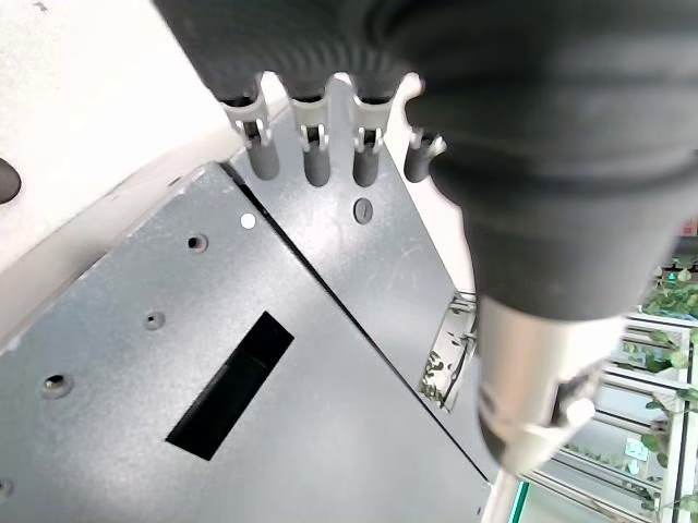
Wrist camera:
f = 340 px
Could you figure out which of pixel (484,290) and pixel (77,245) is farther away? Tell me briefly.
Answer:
Looks like pixel (77,245).
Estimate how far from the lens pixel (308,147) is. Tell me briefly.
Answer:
Maybe 15.6 centimetres.
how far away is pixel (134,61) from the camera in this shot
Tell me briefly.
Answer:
51.2 centimetres, roughly.
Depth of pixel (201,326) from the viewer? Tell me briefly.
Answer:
It's 20.0 centimetres away.
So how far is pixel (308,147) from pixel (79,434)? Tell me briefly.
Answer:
Looks like 17.2 centimetres.
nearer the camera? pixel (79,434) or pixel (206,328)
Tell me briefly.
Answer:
Going with pixel (79,434).
